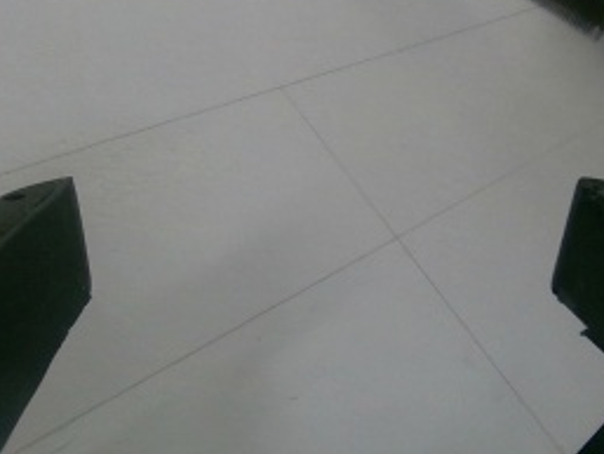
Query: Give me the range from the camera to the point at (x=306, y=234). Reply in plain English.
Result: The estimated depth of the point at (x=306, y=234) from the camera is 8.3 inches.
Query: The point at (x=97, y=71) closer than 5 inches to the lens? Answer yes or no.
Result: no
Query: Looking at this photo, what's the depth of the point at (x=337, y=379)? Reply in plain English.
Result: Seen from the camera, the point at (x=337, y=379) lies at a depth of 7.1 inches.
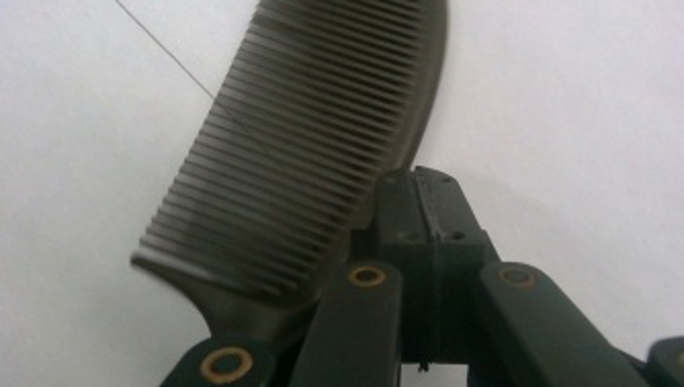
Query: Give me the range from the camera to the point at (x=89, y=1). Reply in plain English.
Result: The estimated depth of the point at (x=89, y=1) from the camera is 4.9 inches.
Query: The point at (x=179, y=236) closer than 2.3 inches to the lens? Answer yes or no.
Result: no
Query: Looking at this photo, what's the depth of the point at (x=490, y=281)? Reply in plain English.
Result: Seen from the camera, the point at (x=490, y=281) lies at a depth of 2.7 inches.
